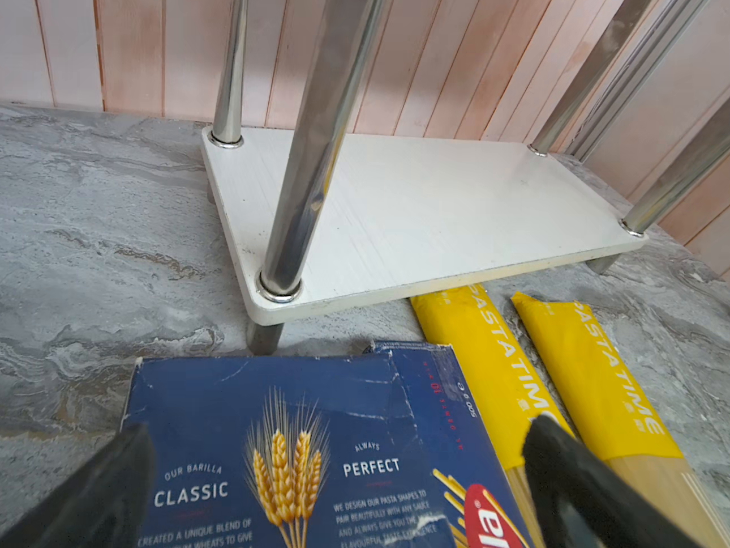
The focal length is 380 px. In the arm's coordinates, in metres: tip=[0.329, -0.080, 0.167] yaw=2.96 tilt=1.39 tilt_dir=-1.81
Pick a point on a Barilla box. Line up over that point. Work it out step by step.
Barilla box: pixel (293, 465)
Going straight down, the gripper lands at: (282, 540)
Gap right in the image ≈ 0.003 m
Gap up in the image ≈ 0.025 m
Image right, in the arm's axes = (cos(yaw), sin(yaw)) = (cos(2.96), sin(2.96)) = (-0.984, 0.181)
Image up, in the arm's axes = (-sin(yaw), cos(yaw)) = (-0.181, -0.984)
Move = gap right * image right + gap up * image up = 0.003 * (-0.984, 0.181) + 0.025 * (-0.181, -0.984) = (-0.007, -0.024) m
Goal = tip + move = (0.329, -0.080) + (-0.007, -0.024) = (0.322, -0.104) m
Distance to move = sqrt((-0.007)^2 + (-0.024)^2) = 0.025 m
Lined up before moving (within 0.02 m)? 0.025 >= 0.02, so no
